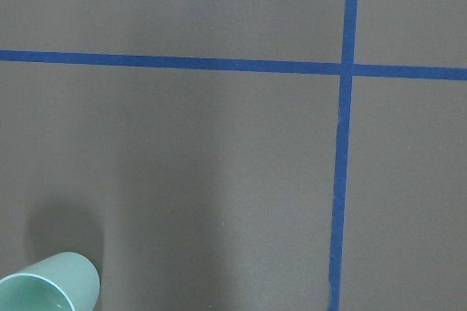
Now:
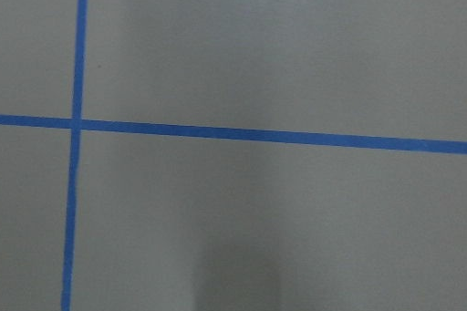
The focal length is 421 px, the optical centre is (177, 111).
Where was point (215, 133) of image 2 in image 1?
[47, 58]
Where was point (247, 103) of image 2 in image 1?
[77, 28]
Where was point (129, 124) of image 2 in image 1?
out of view
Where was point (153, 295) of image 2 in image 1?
out of view
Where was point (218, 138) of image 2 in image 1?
[50, 62]
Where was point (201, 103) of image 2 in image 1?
[34, 29]
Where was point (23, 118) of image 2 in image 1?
out of view
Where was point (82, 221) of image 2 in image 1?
out of view
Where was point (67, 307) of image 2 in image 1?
out of view
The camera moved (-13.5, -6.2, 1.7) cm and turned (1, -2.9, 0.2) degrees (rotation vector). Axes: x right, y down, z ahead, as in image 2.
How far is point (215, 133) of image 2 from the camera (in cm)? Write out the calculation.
Same point in image 1: (47, 58)
Lens distortion: small
Corrected for the turn = (47, 58) rotated by (-1, 2.9, -0.2) degrees = (70, 67)
Shift in x = 70 - 215 = -145 px
Pixels from centre = 70 - 177 = -107 px
Depth = (focal length * move right - pixels from centre * move ahead) / shift = (421 * (-13.5) - (-107) * 1.7) / (-145) = (-5683.5 - (-181.9)) / (-145) = -5501.6 / (-145) = 37.9 cm
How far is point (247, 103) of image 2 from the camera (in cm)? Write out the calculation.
Same point in image 1: (77, 28)
Lens distortion: small
Corrected for the turn = (77, 28) rotated by (-1, 2.9, -0.2) degrees = (99, 37)
Shift in x = 99 - 247 = -148 px
Pixels from centre = 99 - 177 = -78 px
Depth = (focal length * move right - pixels from centre * move ahead) / shift = (421 * (-13.5) - (-78) * 1.7) / (-148) = (-5683.5 - (-132.6)) / (-148) = -5550.9 / (-148) = 37.5 cm
